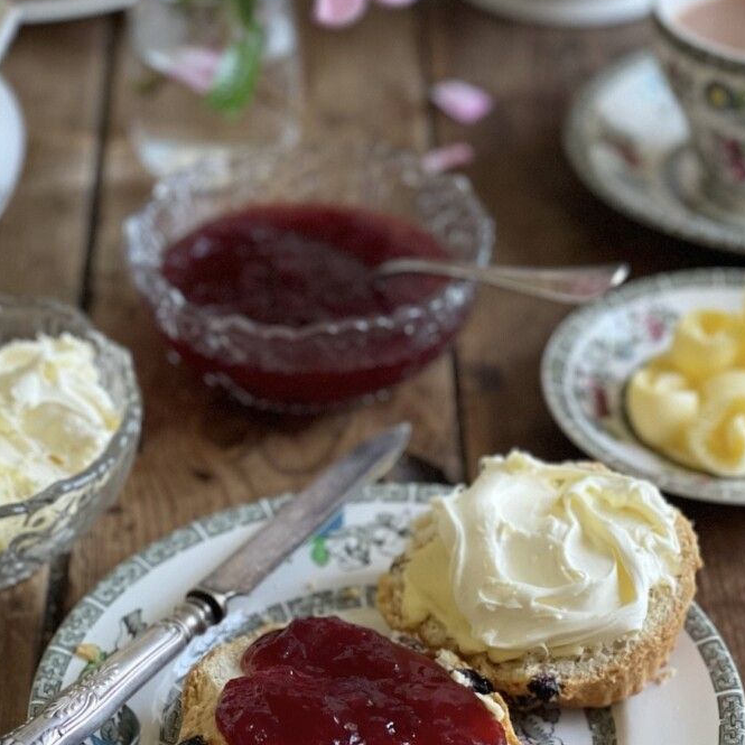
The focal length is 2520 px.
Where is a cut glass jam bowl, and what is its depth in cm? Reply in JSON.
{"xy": [327, 342], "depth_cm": 73.8}
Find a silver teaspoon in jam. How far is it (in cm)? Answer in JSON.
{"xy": [521, 278], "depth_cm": 76.6}
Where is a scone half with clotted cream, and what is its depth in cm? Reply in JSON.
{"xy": [548, 580], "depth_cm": 63.3}
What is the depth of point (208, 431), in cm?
76.4
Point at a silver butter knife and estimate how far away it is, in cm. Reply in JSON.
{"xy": [167, 634], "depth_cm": 64.0}
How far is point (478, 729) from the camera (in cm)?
60.2
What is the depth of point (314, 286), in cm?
76.9
